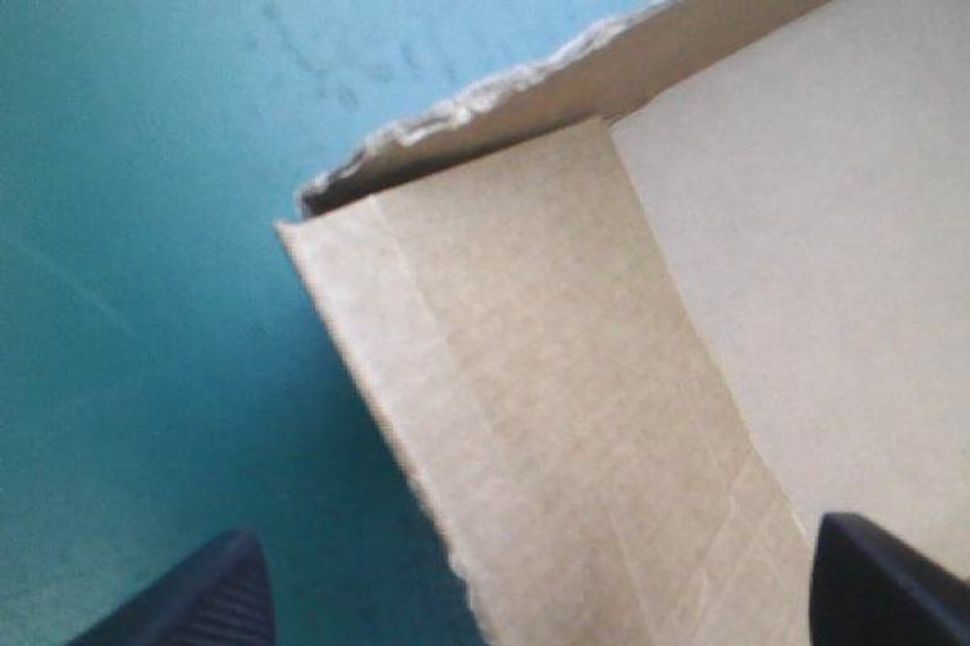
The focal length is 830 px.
(1) Determine whether the box @ (717, 277) is within 10 centimetres of the end-effector fingertips.
Solution: no
